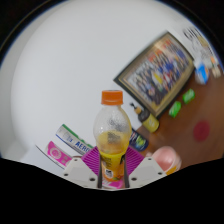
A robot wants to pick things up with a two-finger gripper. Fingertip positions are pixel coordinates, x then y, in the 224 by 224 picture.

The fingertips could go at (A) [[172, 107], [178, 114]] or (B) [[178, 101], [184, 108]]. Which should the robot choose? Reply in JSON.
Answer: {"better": "A", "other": "slips"}

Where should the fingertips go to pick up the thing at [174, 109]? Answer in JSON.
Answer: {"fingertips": [[167, 113], [177, 117]]}

